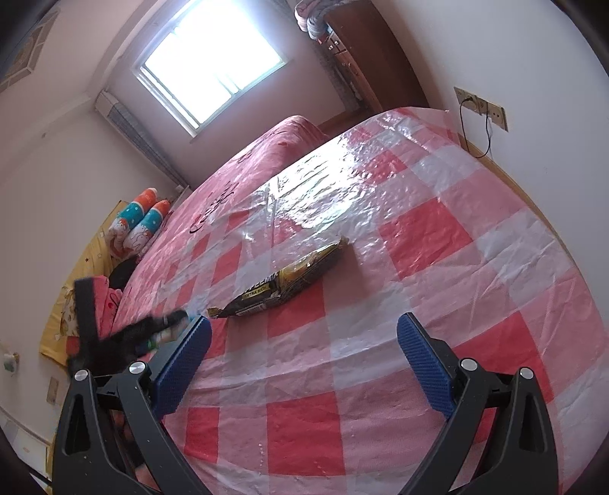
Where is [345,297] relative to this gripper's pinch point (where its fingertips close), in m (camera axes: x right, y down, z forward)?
(0.026, -0.005, 0.033)

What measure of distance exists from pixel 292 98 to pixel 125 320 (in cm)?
243.7

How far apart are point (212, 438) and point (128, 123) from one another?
3336 mm

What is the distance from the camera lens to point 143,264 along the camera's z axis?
55.64 inches

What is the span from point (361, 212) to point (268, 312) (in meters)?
0.121

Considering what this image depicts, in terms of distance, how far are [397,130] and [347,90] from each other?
7.248ft

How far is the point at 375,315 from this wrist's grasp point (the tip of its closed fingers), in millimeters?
43

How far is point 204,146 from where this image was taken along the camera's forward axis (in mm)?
2438

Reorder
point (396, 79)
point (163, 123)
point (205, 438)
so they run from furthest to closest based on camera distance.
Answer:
point (163, 123), point (396, 79), point (205, 438)

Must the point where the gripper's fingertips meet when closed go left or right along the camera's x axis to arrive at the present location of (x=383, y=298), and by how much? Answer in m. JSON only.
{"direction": "right", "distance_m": 0.048}

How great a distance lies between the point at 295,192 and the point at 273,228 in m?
0.062

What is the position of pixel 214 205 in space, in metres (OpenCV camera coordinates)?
(-0.403, -0.206, 0.954)

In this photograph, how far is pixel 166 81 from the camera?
1.855m

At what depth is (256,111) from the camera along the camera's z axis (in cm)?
217.0

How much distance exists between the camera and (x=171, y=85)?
1.901 metres

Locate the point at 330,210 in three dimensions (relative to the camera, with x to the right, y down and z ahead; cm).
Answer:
(2.5, -4.3, 23.8)

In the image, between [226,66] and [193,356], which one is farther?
[226,66]

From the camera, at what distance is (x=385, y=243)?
0.168 m

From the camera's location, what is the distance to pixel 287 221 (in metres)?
0.278

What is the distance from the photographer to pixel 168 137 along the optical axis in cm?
232.0

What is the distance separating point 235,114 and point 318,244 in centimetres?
260.8

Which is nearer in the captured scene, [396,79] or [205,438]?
[205,438]

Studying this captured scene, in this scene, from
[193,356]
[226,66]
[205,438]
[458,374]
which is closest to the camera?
[458,374]

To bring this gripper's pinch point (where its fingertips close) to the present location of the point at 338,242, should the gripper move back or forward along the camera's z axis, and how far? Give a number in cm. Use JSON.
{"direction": "forward", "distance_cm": 6.3}

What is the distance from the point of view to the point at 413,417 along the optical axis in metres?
0.087

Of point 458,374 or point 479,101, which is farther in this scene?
point 479,101

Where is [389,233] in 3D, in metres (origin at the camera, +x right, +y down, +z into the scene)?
(0.063, -0.014, 0.172)
